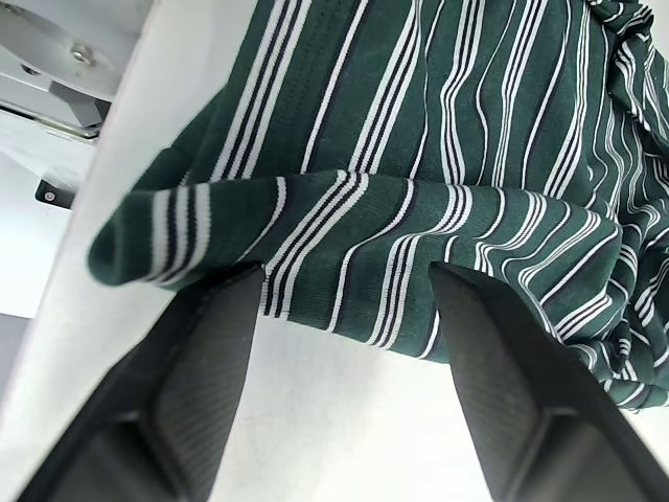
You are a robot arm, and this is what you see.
Q: How far is the spot at 283,208 from where the picture was taken?
A: 35 cm
B: 15 cm
C: 23 cm
D: 10 cm
A: D
Q: If you stretched a string from the striped hem at 345,221 straight to the spot at 351,473, how long would it be?
A: 7 cm
B: 11 cm
A: B
Q: Quick one: how much further out is the spot at 507,209 than the striped hem at 345,221? Round it.
A: 3 cm.
